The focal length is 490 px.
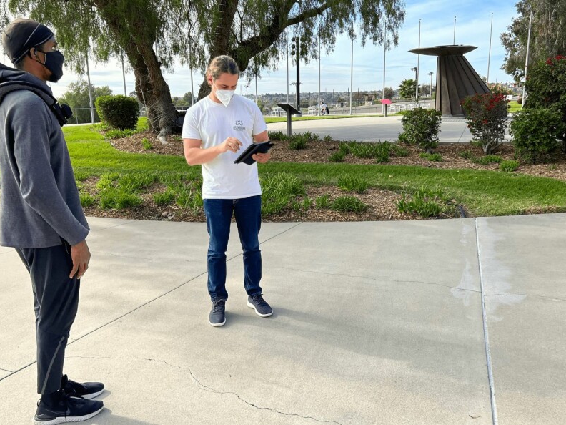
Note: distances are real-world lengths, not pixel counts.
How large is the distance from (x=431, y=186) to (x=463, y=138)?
7454mm

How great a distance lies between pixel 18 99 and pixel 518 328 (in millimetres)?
3231

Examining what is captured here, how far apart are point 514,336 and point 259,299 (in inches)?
69.2

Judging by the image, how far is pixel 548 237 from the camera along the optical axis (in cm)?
536

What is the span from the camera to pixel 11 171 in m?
2.13

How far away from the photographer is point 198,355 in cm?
307

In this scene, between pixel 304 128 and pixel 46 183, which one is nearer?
pixel 46 183

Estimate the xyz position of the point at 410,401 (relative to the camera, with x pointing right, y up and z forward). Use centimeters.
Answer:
(66, -98, 256)

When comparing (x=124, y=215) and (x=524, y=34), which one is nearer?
(x=124, y=215)

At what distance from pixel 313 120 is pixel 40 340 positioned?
2884 centimetres

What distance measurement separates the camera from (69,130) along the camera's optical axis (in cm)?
1909

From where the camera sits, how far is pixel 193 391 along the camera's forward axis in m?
2.70

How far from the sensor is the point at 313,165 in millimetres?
9650

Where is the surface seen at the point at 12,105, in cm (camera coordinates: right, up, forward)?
(-112, 44, 203)

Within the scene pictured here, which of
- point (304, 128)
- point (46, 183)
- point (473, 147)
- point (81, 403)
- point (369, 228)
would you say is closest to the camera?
point (46, 183)

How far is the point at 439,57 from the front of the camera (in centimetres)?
2762

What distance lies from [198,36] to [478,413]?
10761mm

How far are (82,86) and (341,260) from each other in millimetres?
64307

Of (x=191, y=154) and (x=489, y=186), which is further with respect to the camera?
(x=489, y=186)

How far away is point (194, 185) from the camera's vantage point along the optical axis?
25.9 feet

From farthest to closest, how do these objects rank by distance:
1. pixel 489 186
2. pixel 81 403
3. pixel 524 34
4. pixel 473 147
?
pixel 524 34 > pixel 473 147 > pixel 489 186 > pixel 81 403

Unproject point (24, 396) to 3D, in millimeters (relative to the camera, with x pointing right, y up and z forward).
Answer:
(-1396, -990, 2658)

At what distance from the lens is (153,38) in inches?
432
